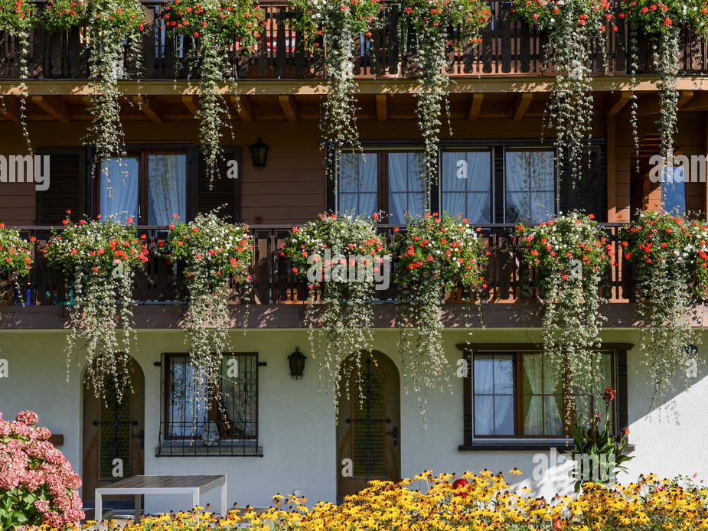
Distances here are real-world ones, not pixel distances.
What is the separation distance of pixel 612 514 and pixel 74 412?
778cm

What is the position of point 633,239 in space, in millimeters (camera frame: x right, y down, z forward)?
(3557, -333, 11097)

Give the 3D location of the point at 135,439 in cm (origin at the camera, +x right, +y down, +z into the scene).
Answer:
(-316, 252, 1245)

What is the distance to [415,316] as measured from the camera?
35.7 feet

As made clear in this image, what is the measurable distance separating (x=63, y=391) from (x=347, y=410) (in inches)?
160

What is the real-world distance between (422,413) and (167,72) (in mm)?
5739

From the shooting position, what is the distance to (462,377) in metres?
12.3

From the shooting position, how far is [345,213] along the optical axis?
41.1 feet

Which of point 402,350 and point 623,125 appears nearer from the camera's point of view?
point 402,350

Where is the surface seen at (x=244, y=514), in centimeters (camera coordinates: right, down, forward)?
(-125, 285, 980)

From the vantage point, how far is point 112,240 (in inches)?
432

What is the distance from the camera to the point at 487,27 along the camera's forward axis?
11850 mm

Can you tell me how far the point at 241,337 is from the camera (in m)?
12.4

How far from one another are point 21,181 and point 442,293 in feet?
21.1

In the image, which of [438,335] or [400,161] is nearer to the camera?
[438,335]

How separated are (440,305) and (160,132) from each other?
5008 mm

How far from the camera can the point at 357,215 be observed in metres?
11.9

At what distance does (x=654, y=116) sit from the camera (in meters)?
12.5

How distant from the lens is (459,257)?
10.9 metres

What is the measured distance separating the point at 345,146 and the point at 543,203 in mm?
2997
